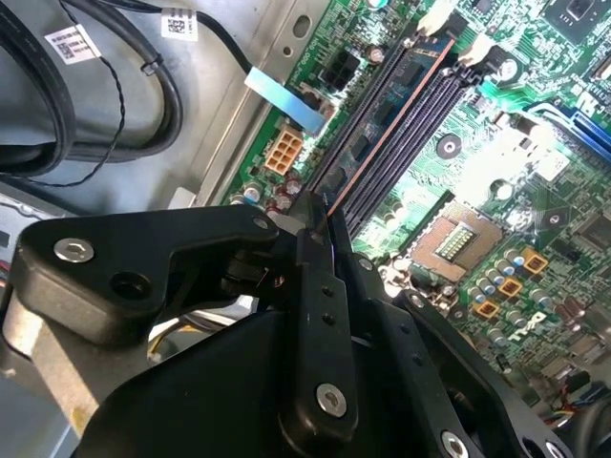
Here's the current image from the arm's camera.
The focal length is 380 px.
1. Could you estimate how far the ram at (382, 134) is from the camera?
Around 6 in.
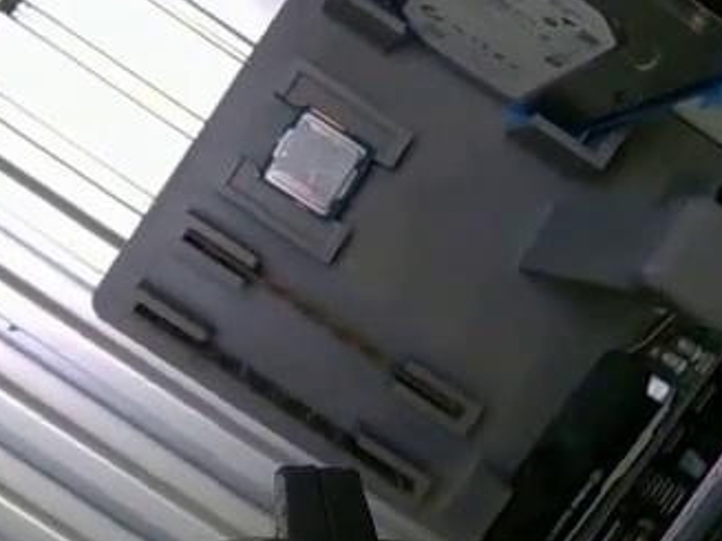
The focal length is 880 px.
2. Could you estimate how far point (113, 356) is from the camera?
Around 15 in.
